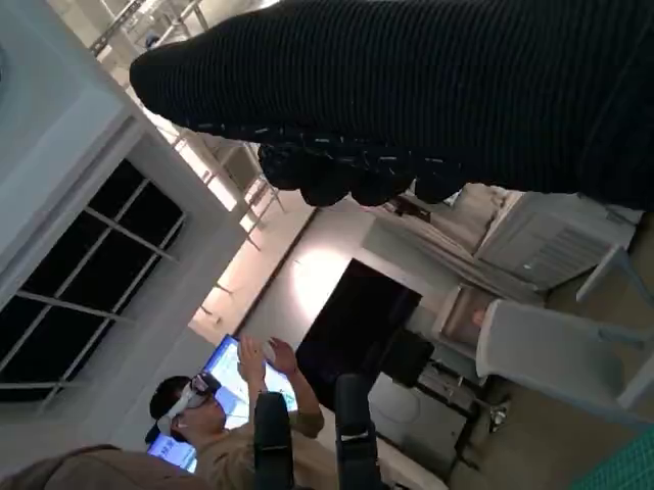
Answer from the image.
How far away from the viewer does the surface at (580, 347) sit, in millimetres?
1040 mm
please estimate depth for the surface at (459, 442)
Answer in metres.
4.070 m
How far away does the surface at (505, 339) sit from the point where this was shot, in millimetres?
1042 mm
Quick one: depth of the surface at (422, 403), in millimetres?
4187 mm
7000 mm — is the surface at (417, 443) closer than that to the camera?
yes
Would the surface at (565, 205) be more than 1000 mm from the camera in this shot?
yes
